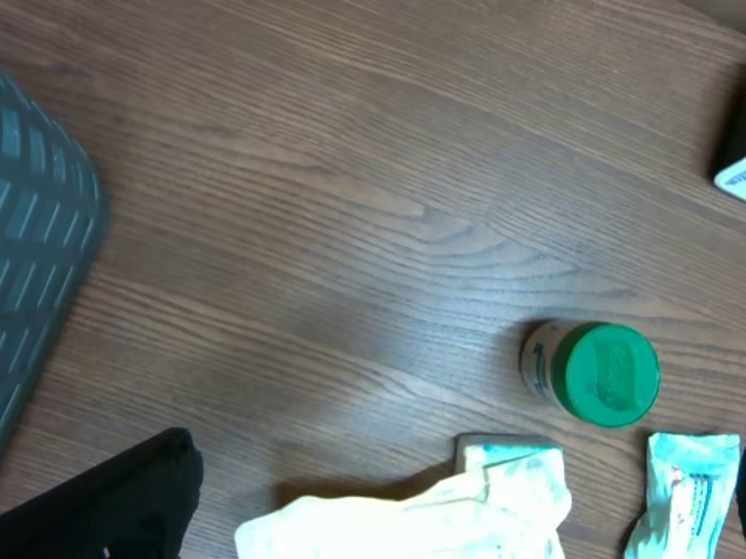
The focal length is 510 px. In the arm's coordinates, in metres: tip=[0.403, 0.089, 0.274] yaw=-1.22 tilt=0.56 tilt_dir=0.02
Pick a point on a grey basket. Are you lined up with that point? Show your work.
Grey basket: pixel (28, 207)
Where the gripper would land: (366, 353)
Offset right in the image ≈ -0.160 m
Offset up in the image ≈ 0.075 m
Image right, in the arm's axes = (cos(yaw), sin(yaw)) = (cos(-1.22), sin(-1.22)) = (0.344, -0.939)
Image up, in the arm's axes = (-sin(yaw), cos(yaw)) = (0.939, 0.344)
Move = offset right × image right + offset up × image up = -0.160 × (0.344, -0.939) + 0.075 × (0.939, 0.344) = (0.015, 0.176) m
Goal = tip + move = (0.403, 0.089) + (0.015, 0.176) = (0.418, 0.265) m
Distance to move = √(0.015² + 0.176²) = 0.177 m
Lined up (within 0.02 m)? 0.177 ≥ 0.02, so no
